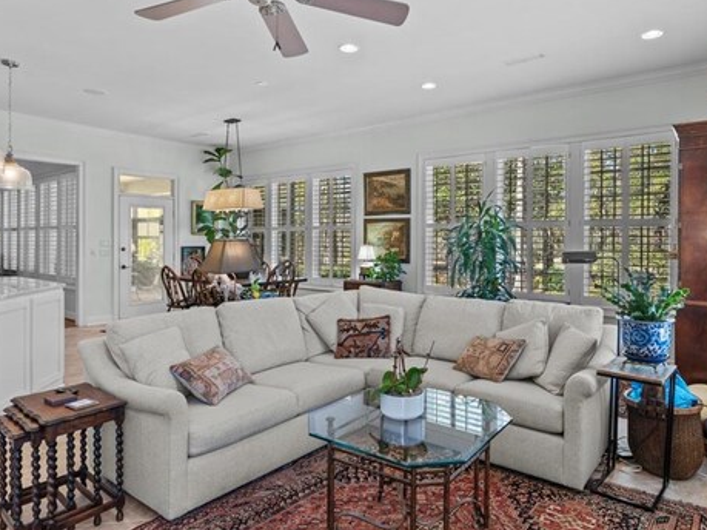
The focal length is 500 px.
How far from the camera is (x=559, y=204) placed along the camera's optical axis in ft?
17.3

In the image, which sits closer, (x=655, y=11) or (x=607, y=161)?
(x=655, y=11)

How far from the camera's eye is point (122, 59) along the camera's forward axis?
15.0 ft

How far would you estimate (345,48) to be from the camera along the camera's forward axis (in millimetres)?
4157

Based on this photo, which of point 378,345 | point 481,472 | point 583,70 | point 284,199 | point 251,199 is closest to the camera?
point 481,472

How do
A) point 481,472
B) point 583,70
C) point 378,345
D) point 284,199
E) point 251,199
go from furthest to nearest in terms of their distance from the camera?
1. point 284,199
2. point 251,199
3. point 583,70
4. point 378,345
5. point 481,472

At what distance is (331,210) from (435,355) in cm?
431

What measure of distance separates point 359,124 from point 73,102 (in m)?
3.52

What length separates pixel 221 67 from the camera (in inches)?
186

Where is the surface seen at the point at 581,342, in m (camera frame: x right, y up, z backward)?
(1.38, -0.47, -2.95)

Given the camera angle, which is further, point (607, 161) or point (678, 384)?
point (607, 161)

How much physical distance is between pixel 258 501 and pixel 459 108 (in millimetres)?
4898

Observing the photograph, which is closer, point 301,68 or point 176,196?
point 301,68

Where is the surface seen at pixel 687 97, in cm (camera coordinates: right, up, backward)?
(313, 157, -441)

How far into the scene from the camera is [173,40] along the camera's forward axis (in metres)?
4.10

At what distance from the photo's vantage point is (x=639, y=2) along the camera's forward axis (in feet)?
10.4

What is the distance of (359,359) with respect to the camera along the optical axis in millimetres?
3751

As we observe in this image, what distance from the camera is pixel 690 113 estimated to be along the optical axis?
4.42 metres

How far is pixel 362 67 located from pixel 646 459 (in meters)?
3.85

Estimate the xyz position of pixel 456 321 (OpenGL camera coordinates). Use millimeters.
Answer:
(792, -424, -3773)

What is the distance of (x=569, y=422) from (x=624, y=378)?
14.9 inches

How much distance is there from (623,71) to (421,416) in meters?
4.00

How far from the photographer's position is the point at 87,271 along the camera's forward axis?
25.2 ft
